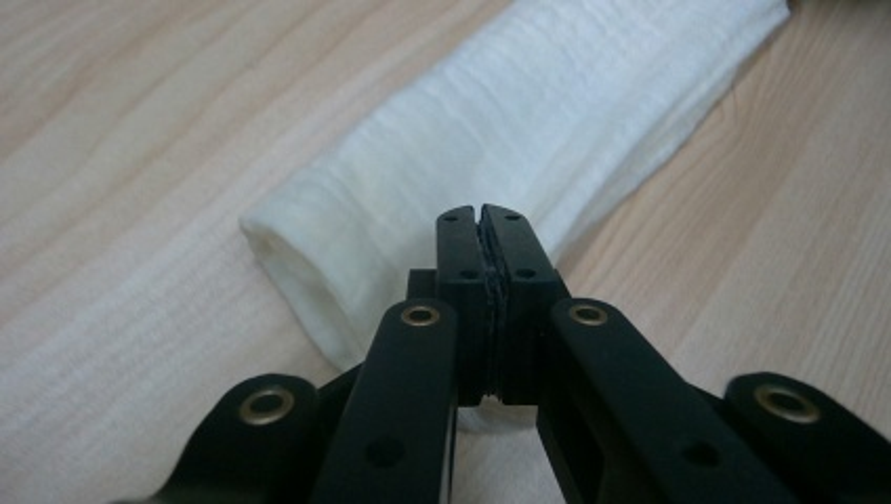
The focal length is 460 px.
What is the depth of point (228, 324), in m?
0.112
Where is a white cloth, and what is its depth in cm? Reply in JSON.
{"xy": [532, 129], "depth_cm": 14.9}
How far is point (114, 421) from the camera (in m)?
0.100
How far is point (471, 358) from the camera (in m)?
0.081
